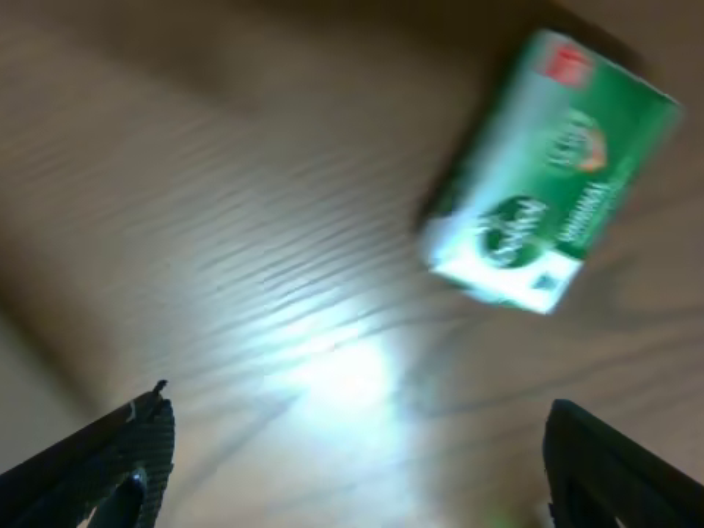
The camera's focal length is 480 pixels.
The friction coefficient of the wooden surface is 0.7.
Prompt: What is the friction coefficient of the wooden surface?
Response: The friction coefficient of the wooden surface is 0.7.

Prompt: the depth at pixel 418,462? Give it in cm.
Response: 23.8 cm

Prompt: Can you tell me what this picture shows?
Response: A blurry view of a small, mostly green box with white and red areas lying on a brown wood-grain surface, with dark gripper fingers at the bottom edge and a bright reflection between them.

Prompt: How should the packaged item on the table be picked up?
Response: Grip it gently by its opposite sides so the packaging doesn't get crushed.

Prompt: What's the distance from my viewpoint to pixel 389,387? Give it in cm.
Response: 22.0 cm

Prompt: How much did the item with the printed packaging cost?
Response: Can't tell from the photo.

